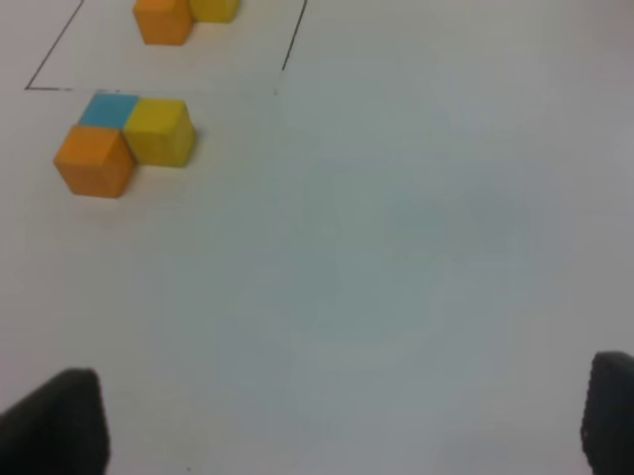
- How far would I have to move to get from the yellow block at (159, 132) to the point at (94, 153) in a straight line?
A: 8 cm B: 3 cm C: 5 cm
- C: 5 cm
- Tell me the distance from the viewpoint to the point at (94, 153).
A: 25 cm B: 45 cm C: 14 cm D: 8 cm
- B: 45 cm
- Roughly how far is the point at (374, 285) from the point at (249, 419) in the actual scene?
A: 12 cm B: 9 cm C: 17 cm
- A: 12 cm
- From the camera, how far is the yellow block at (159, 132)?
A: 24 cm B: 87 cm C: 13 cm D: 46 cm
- D: 46 cm
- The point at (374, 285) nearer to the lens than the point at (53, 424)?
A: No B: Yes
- A: No
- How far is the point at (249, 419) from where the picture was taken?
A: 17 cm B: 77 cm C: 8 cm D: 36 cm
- D: 36 cm
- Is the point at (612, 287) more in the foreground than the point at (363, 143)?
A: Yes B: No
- A: Yes
